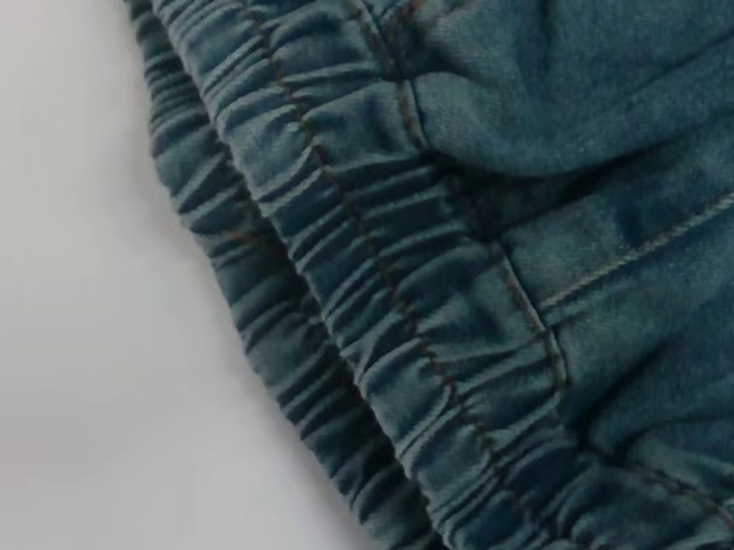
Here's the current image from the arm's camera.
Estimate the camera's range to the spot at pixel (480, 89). roughly 205 millimetres
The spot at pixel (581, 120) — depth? roughly 205 millimetres
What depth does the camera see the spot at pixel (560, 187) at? roughly 205 millimetres
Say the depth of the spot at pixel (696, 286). roughly 201 millimetres
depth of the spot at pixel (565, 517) roughly 206 millimetres
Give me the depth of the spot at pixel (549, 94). roughly 206 millimetres
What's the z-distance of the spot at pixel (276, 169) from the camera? roughly 206 millimetres
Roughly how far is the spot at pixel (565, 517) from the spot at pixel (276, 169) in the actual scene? roughly 97 millimetres
